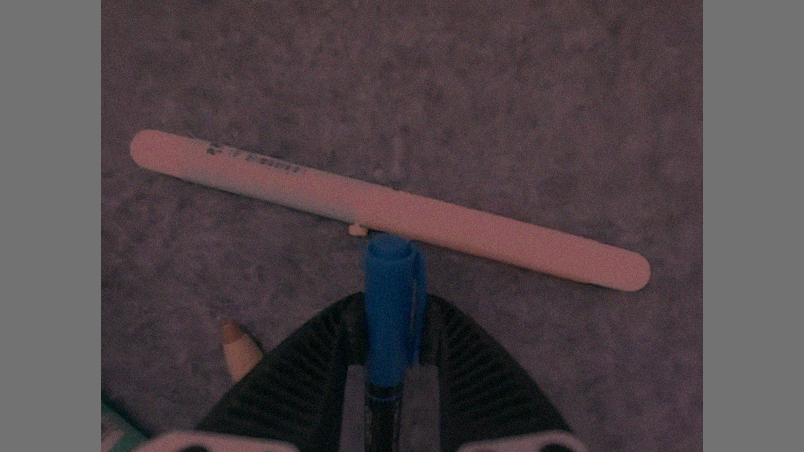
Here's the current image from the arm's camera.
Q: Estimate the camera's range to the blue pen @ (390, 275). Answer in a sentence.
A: The blue pen @ (390, 275) lies at roughly 4.2 in from the camera.
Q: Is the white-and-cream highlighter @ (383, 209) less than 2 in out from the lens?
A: No
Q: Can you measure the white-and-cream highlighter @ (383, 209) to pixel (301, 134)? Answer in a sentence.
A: A straight line from the white-and-cream highlighter @ (383, 209) to pixel (301, 134) would be 1.2 in long.
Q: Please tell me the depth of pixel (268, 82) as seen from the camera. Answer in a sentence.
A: The estimated depth of pixel (268, 82) from the camera is 4.7 in.
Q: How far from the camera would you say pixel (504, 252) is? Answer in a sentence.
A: Relative to the camera, pixel (504, 252) sits at a depth of 4.7 in.
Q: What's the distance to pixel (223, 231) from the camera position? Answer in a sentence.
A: The camera is separated from pixel (223, 231) by 5.3 in.
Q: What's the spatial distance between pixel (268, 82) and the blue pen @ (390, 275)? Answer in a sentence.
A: The straight-line distance between pixel (268, 82) and the blue pen @ (390, 275) is 2.4 in.
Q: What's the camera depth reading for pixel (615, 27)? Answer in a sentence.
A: Measured from the camera, pixel (615, 27) is 4.2 in away.
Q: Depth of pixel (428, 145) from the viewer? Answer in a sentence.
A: The camera sees pixel (428, 145) at a depth of 4.7 in.
